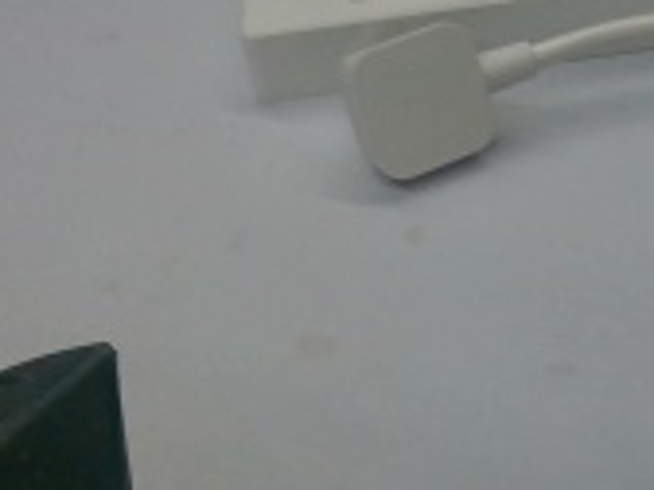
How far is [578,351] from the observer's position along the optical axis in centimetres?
19.0

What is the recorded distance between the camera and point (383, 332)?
0.672 feet

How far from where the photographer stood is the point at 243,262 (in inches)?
9.07

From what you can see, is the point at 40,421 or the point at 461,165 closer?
the point at 40,421

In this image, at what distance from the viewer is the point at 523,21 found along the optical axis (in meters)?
0.258

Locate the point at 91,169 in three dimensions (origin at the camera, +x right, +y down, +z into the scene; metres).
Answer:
(-0.069, -0.022, 0.270)

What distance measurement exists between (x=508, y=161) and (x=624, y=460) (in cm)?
10.1

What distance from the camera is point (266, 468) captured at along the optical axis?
18.4cm

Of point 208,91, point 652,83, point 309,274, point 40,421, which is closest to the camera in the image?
point 40,421

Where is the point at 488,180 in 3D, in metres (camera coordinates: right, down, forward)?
(0.046, -0.018, 0.237)

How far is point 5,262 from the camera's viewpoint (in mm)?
246

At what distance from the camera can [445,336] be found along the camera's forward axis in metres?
0.201

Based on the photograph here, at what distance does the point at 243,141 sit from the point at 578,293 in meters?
0.116

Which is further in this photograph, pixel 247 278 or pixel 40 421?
pixel 247 278

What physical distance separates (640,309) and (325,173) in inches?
3.92

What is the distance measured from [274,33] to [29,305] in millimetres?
104

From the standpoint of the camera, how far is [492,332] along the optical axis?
199 millimetres

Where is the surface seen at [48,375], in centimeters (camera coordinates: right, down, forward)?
(-2.6, 1.3, 8.4)

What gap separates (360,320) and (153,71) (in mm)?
137

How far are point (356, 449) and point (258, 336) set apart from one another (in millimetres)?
42

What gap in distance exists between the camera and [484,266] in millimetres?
214

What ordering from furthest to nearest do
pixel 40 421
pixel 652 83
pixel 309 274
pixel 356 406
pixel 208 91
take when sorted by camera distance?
pixel 208 91 > pixel 652 83 > pixel 309 274 > pixel 356 406 > pixel 40 421

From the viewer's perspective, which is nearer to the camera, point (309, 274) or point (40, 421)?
point (40, 421)
